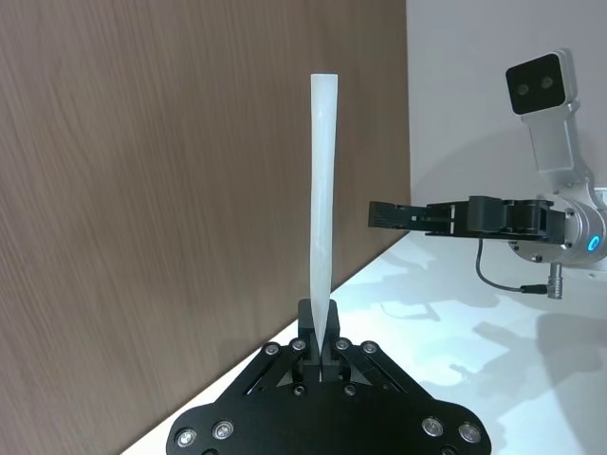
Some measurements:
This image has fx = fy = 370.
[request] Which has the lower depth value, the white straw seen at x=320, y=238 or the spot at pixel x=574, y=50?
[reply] I'd say the white straw seen at x=320, y=238.
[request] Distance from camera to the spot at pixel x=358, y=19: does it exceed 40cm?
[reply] yes
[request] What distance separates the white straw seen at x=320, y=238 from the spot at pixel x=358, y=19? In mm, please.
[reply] 580mm
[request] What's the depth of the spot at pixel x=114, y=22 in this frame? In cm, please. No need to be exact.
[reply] About 33cm from the camera.
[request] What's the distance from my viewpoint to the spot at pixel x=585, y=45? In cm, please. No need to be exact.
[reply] I'd estimate 58cm.
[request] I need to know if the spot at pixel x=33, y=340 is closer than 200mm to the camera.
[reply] no
